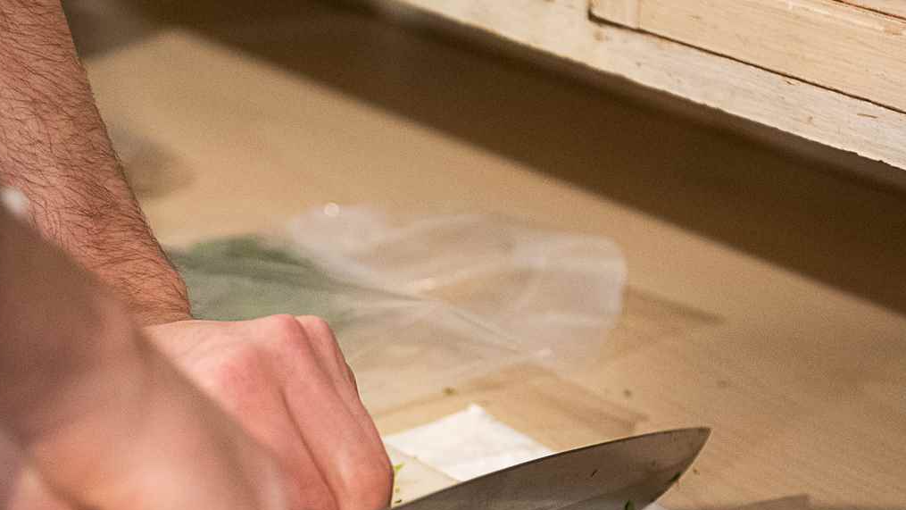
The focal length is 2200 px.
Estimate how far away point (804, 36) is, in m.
1.008
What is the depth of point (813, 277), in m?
1.192
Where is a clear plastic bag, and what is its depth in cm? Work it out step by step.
Location: (418, 292)
Edges: (182, 273), (619, 307)
Span in pixels = √((619 − 182)² + (307 − 273)²) = 438 px
Actual span ≈ 23.7 cm
Depth = focal length × actual span ÷ span in pixels = 2200 × 23.7 ÷ 438 = 119.0 cm
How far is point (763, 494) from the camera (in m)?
0.988
